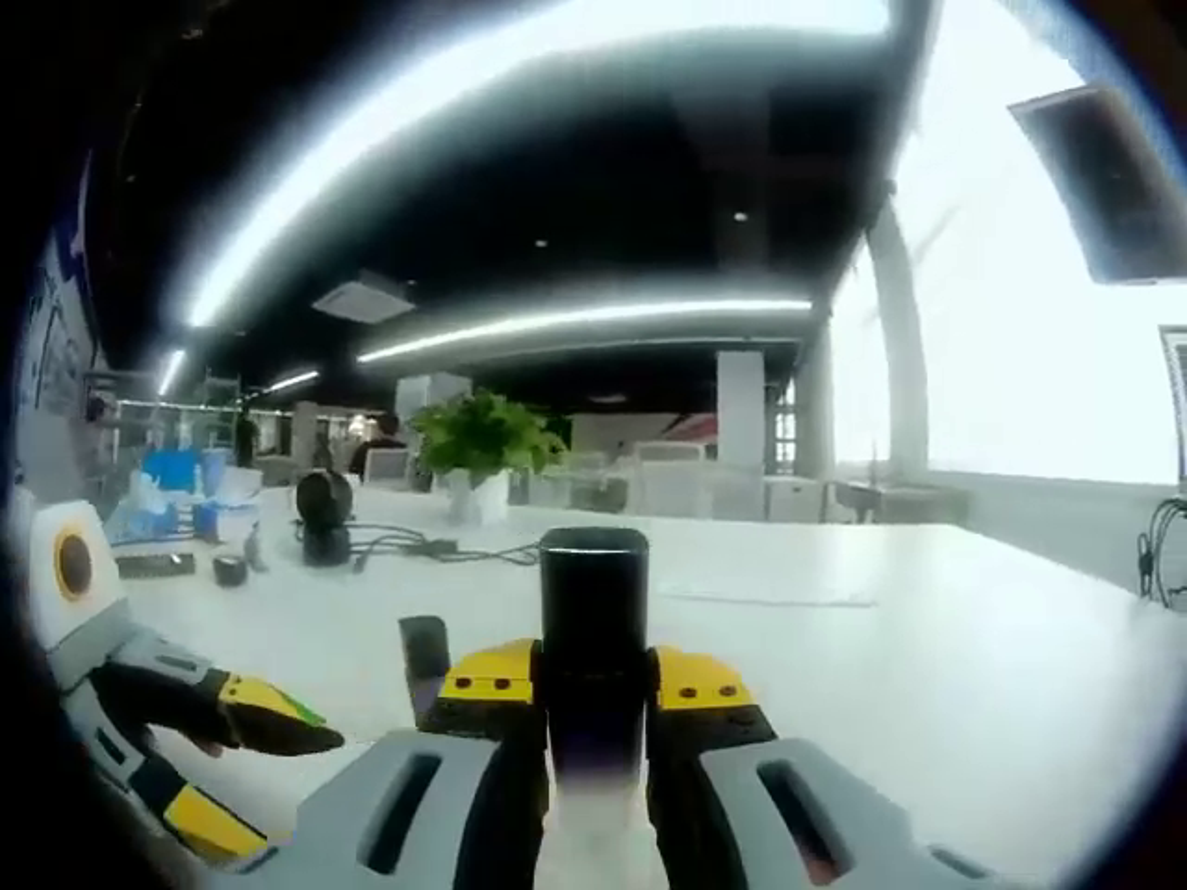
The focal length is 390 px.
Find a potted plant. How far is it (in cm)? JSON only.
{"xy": [485, 436], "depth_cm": 79.3}
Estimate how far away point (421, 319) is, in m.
3.787
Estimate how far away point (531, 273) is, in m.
3.122
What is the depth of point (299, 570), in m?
0.393
